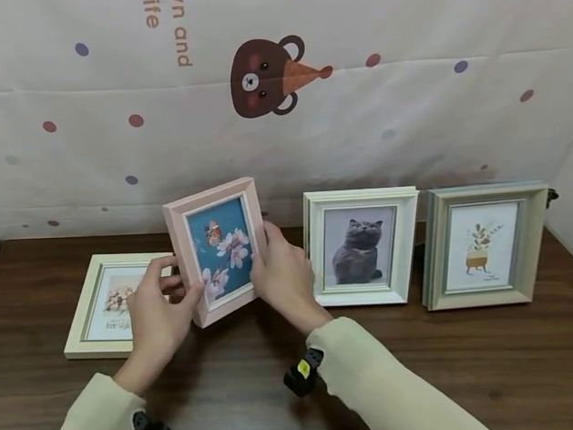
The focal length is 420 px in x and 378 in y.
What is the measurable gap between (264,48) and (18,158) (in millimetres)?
396

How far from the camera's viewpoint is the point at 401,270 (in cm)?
67.2

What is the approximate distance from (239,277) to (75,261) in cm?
32.7

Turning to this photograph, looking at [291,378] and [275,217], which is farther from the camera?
[275,217]

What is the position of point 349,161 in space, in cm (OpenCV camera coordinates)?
(9.3, -9.0, 65.9)

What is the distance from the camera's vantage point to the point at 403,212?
0.631m

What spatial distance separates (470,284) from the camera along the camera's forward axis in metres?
0.693

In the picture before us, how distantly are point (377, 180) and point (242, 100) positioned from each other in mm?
287

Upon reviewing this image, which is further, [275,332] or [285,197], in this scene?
[285,197]

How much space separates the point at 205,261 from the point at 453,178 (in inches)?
17.03

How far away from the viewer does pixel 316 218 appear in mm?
614

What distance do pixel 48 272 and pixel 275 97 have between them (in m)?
0.517

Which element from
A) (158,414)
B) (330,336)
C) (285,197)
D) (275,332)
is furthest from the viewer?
(285,197)

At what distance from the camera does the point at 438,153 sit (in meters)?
0.694

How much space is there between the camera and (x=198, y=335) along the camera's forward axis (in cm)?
62.7

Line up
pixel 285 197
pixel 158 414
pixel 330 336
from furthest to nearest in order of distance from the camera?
pixel 285 197 → pixel 158 414 → pixel 330 336

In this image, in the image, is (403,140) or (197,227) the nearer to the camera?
(197,227)

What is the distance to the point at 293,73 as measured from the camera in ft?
1.667

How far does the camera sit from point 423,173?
723mm

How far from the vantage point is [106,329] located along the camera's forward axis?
611mm

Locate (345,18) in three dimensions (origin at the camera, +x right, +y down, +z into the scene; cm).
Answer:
(6.7, -24.2, 46.8)

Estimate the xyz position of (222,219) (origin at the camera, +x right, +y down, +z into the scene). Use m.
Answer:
(-0.088, 0.008, 0.590)

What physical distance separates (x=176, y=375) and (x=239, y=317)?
0.123 meters
